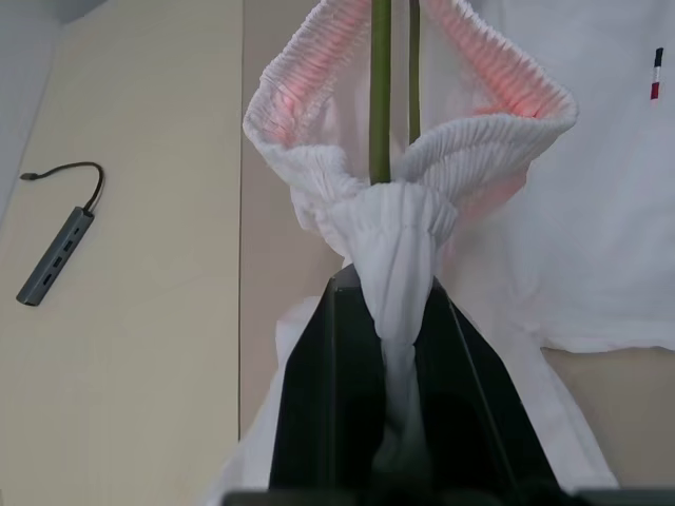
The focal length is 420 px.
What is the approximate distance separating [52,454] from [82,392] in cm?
5.2

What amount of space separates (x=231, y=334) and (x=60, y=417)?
0.18 meters

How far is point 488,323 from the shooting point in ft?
0.71

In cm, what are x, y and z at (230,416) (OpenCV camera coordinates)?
(-7.2, 10.8, 27.6)

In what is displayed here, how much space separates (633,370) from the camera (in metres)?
0.19

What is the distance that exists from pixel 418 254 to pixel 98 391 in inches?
14.54

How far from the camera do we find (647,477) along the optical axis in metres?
0.18

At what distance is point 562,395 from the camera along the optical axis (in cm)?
19.2

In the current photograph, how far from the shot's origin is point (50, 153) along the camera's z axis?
0.55 metres

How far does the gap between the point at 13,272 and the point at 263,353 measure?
1.243 ft

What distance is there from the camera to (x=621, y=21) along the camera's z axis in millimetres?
261

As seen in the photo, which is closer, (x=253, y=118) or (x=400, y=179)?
(x=400, y=179)

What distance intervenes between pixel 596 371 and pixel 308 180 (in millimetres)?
184

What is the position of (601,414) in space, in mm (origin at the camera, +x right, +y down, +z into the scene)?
(123, 74, 191)

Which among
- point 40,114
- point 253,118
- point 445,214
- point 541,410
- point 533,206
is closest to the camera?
point 445,214

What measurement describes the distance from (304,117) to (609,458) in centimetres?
19.6

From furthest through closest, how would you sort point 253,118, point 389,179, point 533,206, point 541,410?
point 533,206, point 541,410, point 253,118, point 389,179

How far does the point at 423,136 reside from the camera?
8.6 cm

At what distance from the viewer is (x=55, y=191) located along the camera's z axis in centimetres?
50.6

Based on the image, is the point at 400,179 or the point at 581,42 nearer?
the point at 400,179

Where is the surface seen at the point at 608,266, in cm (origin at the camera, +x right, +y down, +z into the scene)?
(13.8, 0.5, 21.1)

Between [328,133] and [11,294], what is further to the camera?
[11,294]

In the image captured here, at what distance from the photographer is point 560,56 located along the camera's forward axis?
27.1cm
